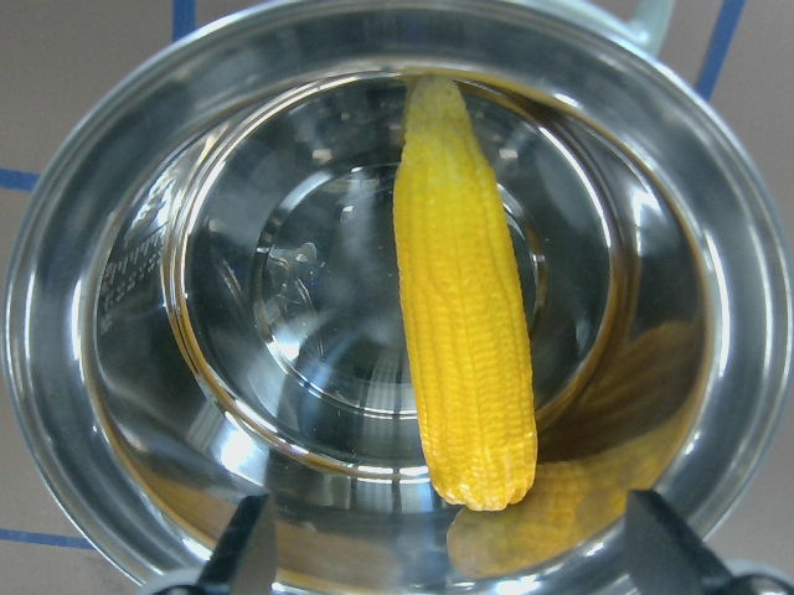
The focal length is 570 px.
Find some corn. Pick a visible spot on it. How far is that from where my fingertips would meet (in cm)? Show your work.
Where the fingertips would meet: pixel (444, 505), depth ≈ 16.0 cm
Corn: pixel (467, 337), depth ≈ 21.8 cm
Ahead = object depth - fingertip depth = 21.8 - 16.0 = 5.8 cm
Right of the fingertips ≈ 1.3 cm
Down from the fingertips ≈ -4.3 cm
Straight-line distance = √(ahead² + right² + down²) = √(5.8² + 1.3² + (-4.3)²) = 7.3 cm
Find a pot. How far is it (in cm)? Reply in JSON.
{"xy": [205, 347], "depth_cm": 25.7}
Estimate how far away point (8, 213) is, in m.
0.289
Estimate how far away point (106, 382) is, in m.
0.194
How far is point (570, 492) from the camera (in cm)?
24.5
